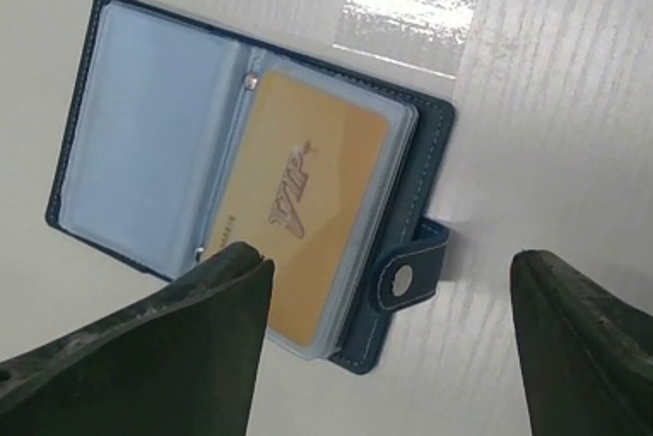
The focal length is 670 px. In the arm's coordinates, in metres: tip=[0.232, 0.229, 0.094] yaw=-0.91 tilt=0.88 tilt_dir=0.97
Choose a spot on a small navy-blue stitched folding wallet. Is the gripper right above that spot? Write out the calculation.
Small navy-blue stitched folding wallet: at (211, 137)
Going straight down, the gripper lands at: (476, 221)
Error right in the image ≈ -0.098 m
Error up in the image ≈ 0.028 m
Image right, in the arm's axes = (cos(yaw), sin(yaw)) = (cos(-0.91), sin(-0.91)) = (0.614, -0.790)
Image up, in the arm's axes = (-sin(yaw), cos(yaw)) = (0.790, 0.614)
Move = error right × image right + error up × image up = -0.098 × (0.614, -0.790) + 0.028 × (0.790, 0.614) = (-0.038, 0.095) m
New position = tip + move = (0.232, 0.229) + (-0.038, 0.095) = (0.194, 0.324) m
Length of the move = √((-0.038)² + 0.095²) = 0.102 m
Lined up (within 0.02 m)? 0.102 ≥ 0.02, so no
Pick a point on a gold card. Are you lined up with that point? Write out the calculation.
Gold card: at (310, 146)
Going straight down, the gripper lands at: (476, 221)
Error right in the image ≈ -0.055 m
Error up in the image ≈ 0.025 m
Image right, in the arm's axes = (cos(yaw), sin(yaw)) = (cos(-0.91), sin(-0.91)) = (0.614, -0.790)
Image up, in the arm's axes = (-sin(yaw), cos(yaw)) = (0.790, 0.614)
Move = error right × image right + error up × image up = -0.055 × (0.614, -0.790) + 0.025 × (0.790, 0.614) = (-0.014, 0.059) m
New position = tip + move = (0.232, 0.229) + (-0.014, 0.059) = (0.218, 0.288) m
Length of the move = √((-0.014)² + 0.059²) = 0.061 m
Lined up (within 0.02 m)? 0.061 ≥ 0.02, so no
